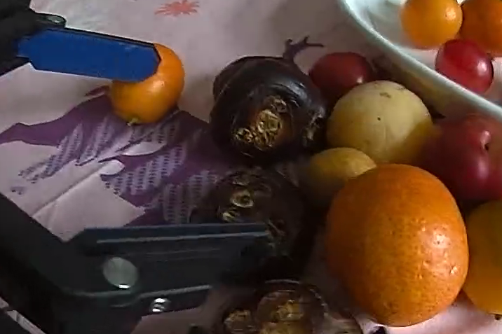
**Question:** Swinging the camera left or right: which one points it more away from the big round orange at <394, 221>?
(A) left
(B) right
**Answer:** A

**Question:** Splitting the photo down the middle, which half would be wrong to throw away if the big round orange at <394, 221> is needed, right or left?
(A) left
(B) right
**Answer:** B

